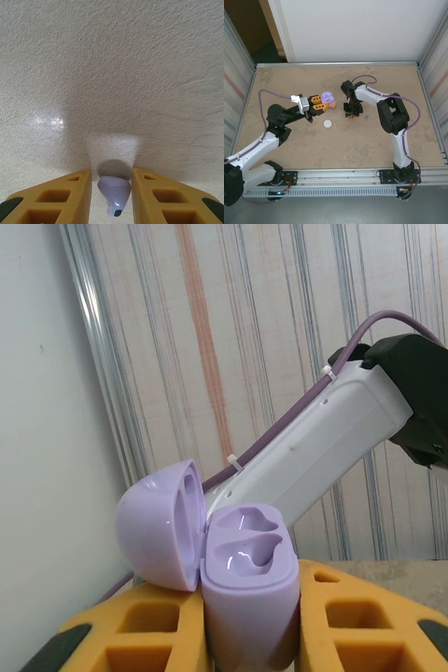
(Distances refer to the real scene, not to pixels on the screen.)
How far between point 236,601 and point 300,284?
723 millimetres

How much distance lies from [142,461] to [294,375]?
0.430 metres

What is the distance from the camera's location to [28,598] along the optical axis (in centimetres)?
71.5

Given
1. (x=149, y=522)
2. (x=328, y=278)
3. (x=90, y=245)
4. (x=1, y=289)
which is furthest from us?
(x=90, y=245)

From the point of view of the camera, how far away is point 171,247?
0.763 meters

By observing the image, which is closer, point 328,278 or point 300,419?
point 300,419

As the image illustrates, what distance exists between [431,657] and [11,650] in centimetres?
81.6

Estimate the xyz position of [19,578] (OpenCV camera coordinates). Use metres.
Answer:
(-0.380, 0.242, 0.701)

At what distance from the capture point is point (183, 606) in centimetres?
7.0

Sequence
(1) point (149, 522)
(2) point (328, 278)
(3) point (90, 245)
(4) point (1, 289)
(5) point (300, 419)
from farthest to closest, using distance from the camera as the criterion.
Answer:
1. (3) point (90, 245)
2. (4) point (1, 289)
3. (2) point (328, 278)
4. (5) point (300, 419)
5. (1) point (149, 522)

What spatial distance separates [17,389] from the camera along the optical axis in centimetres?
73.7

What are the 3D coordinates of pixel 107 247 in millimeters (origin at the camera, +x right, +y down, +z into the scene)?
(-254, -441, 814)

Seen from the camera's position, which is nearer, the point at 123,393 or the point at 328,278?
the point at 328,278

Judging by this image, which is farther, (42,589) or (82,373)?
(82,373)

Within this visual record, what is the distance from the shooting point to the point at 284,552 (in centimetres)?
7.4

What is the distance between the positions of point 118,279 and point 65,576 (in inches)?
25.76

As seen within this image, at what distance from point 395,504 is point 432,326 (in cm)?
34.5

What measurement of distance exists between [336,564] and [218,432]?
1.218 feet

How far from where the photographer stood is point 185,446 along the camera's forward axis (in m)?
0.864

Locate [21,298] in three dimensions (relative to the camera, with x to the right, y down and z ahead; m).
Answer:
(-0.410, -0.305, 0.768)

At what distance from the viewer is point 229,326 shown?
2.492ft

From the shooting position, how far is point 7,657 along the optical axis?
670 mm

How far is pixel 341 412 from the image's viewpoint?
0.820 feet
